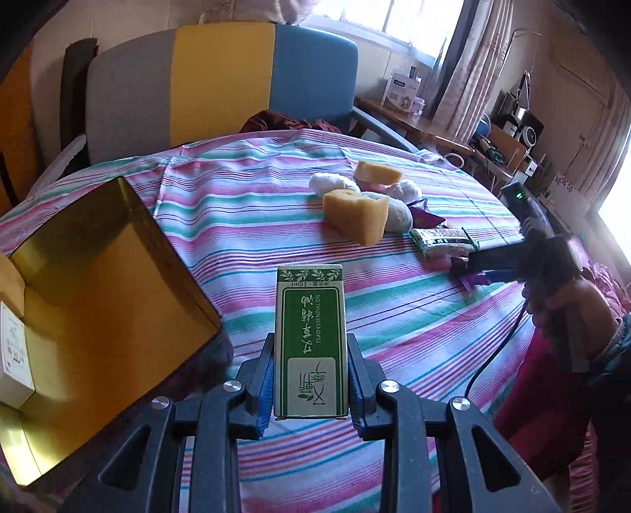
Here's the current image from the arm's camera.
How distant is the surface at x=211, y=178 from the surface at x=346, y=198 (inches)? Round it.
The surface at x=211, y=178 lies at a distance from the surface at x=346, y=198 of about 8in.
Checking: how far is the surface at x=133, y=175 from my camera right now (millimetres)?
From where the picture was taken, the surface at x=133, y=175 is about 308mm away.
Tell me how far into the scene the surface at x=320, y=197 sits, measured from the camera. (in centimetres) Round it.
The surface at x=320, y=197 is at a depth of 34cm.
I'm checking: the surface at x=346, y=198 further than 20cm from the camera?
Yes.
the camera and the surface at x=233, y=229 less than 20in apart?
Yes.
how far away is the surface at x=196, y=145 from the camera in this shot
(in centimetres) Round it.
Relative to the camera, the surface at x=196, y=145 sits at a depth of 44cm.
